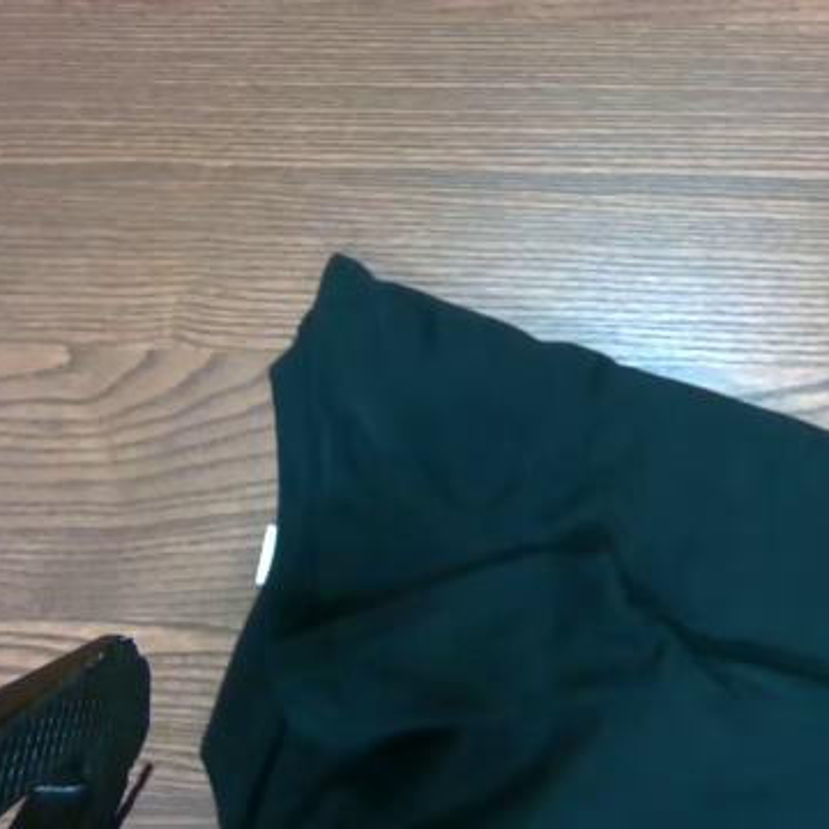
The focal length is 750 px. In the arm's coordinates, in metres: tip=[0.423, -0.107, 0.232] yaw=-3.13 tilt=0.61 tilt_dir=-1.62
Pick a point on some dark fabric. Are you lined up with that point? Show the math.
Dark fabric: pixel (604, 574)
Where the gripper would land if it went straight down: (483, 578)
Offset right in the picture: about 0.052 m
Offset up in the picture: about 0.001 m
Picture right, in the arm's axes = (cos(yaw), sin(yaw)) = (cos(-3.13), sin(-3.13)) = (-1.000, -0.012)
Picture up, in the arm's axes = (-sin(yaw), cos(yaw)) = (0.012, -1.000)
Move = offset right * picture right + offset up * picture up = 0.052 * (-1.000, -0.012) + 0.001 * (0.012, -1.000) = (-0.052, -0.002) m
New position = tip + move = (0.423, -0.107) + (-0.052, -0.002) = (0.371, -0.109) m
Length of the move = sqrt((-0.052)^2 + (-0.002)^2) = 0.052 m
Lined up (within 0.02 m)? 0.052 >= 0.02, so no
